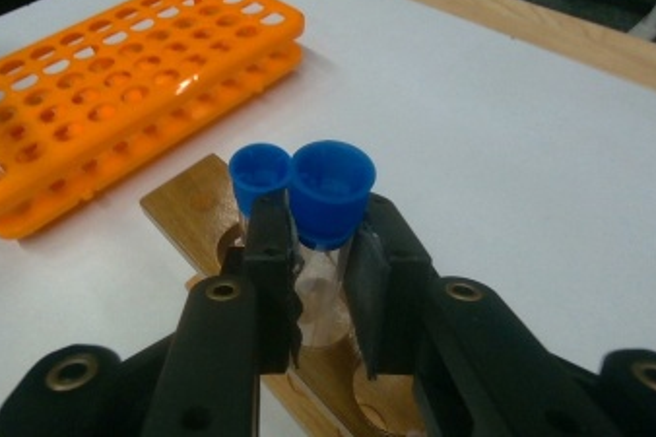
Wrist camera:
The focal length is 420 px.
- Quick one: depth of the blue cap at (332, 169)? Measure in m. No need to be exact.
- I'd say 0.07 meters.
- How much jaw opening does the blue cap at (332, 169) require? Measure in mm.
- That'd be about 13 millimeters.
